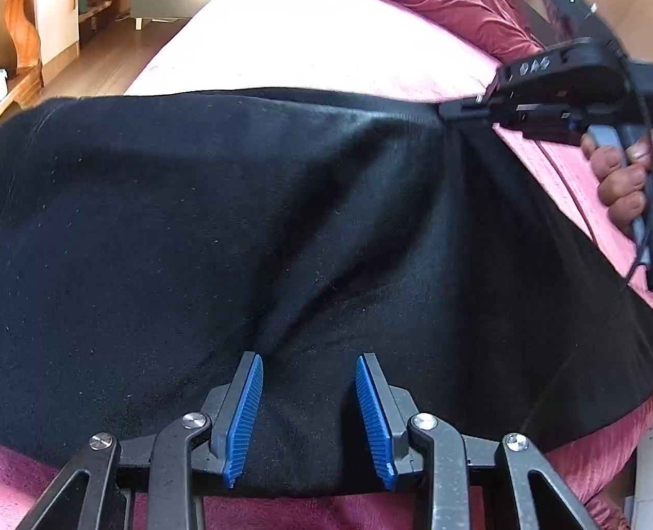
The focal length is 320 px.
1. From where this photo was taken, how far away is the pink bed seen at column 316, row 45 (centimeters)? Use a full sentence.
The scene depth at the pink bed seen at column 316, row 45 is 28.0 cm.
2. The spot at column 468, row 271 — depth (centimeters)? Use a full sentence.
By my estimate, the spot at column 468, row 271 is 16.7 cm from the camera.
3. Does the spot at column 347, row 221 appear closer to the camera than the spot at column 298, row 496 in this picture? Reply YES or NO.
NO
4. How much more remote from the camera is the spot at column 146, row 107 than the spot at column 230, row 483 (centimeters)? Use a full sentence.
The depth of the spot at column 146, row 107 minus the depth of the spot at column 230, row 483 comes out to 7.7 cm.
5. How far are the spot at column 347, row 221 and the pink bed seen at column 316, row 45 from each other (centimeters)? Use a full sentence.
Measured in 3D, the distance from the spot at column 347, row 221 to the pink bed seen at column 316, row 45 is 25.1 cm.
